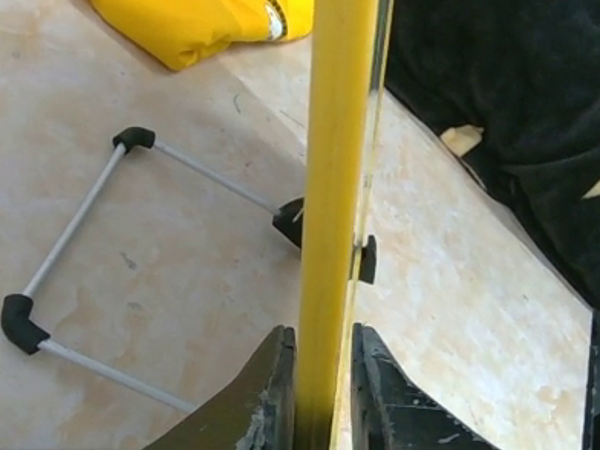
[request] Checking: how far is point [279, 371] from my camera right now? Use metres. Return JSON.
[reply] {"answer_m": 0.115}
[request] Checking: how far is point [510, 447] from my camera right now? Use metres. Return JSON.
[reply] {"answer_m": 0.426}
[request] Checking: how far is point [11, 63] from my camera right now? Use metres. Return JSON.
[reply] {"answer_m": 0.359}
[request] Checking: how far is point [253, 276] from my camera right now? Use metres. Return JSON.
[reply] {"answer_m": 0.377}
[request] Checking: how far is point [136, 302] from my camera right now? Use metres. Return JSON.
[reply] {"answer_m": 0.314}
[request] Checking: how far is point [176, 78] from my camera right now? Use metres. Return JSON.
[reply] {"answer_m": 0.447}
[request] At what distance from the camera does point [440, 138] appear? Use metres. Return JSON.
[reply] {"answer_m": 0.679}
